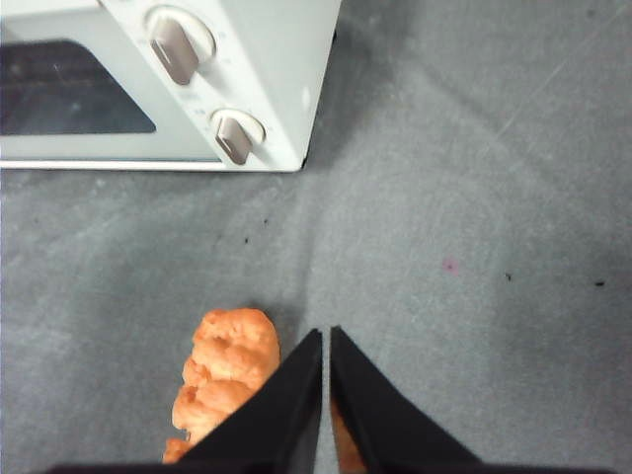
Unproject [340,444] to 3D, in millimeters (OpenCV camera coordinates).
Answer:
(4, 48, 103)

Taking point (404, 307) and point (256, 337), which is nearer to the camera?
point (256, 337)

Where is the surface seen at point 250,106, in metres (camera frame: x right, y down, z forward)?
(-0.045, -0.080, 0.275)

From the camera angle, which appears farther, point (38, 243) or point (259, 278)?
point (38, 243)

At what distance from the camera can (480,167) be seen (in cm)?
33.3

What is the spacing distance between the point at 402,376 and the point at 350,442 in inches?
7.89

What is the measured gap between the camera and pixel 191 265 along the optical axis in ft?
1.17

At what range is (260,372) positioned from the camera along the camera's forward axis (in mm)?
265

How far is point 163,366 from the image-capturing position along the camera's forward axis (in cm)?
32.2

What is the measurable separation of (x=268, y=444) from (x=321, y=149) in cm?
32.3

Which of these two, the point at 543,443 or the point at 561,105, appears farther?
the point at 561,105

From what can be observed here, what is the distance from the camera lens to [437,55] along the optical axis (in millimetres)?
391

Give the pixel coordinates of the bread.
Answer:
(222, 379)

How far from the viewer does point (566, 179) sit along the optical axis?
1.024 feet

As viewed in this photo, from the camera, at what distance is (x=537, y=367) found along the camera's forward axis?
0.867 ft

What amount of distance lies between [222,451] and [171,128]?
287mm

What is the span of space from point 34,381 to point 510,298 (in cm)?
35.3

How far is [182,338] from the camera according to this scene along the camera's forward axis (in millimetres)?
329
